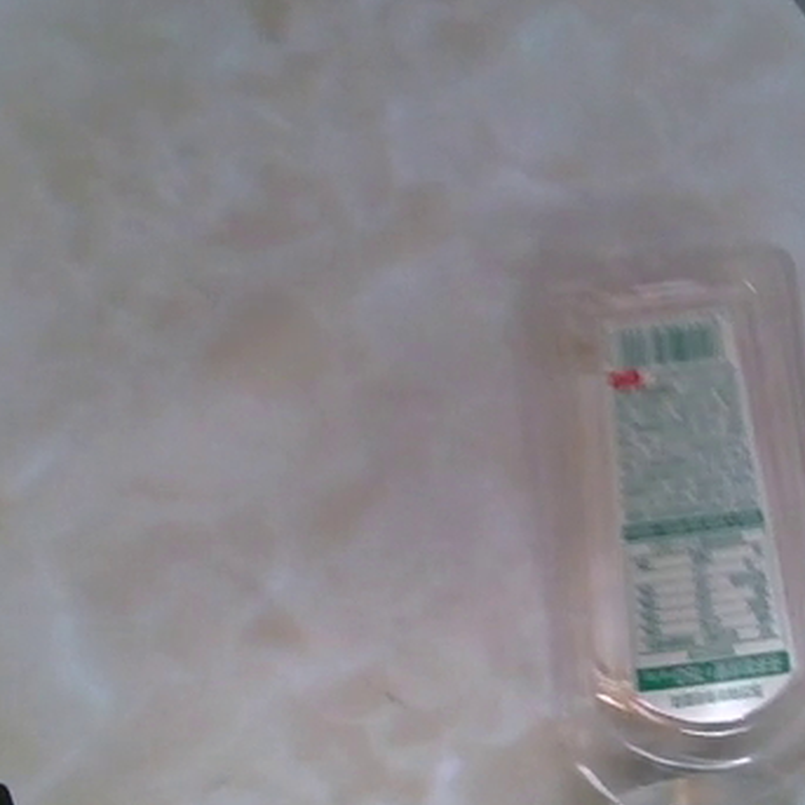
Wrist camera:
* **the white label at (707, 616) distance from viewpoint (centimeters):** 17.1
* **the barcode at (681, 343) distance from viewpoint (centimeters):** 17.7
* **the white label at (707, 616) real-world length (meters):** 0.077
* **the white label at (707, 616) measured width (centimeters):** 2.7
